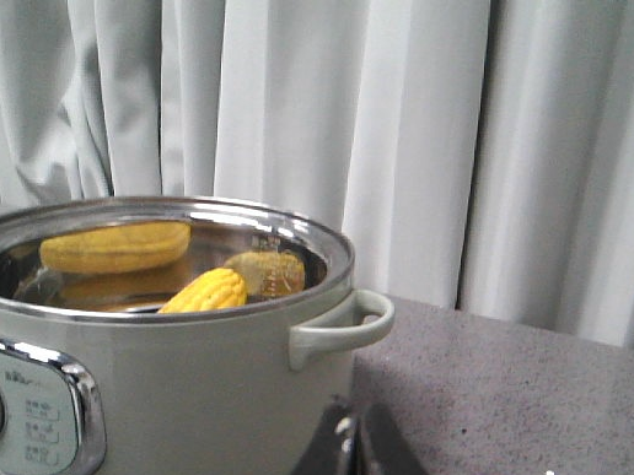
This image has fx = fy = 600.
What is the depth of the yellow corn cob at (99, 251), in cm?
44.2
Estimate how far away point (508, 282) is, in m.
0.65
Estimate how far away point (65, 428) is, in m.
0.28
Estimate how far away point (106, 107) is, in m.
0.79
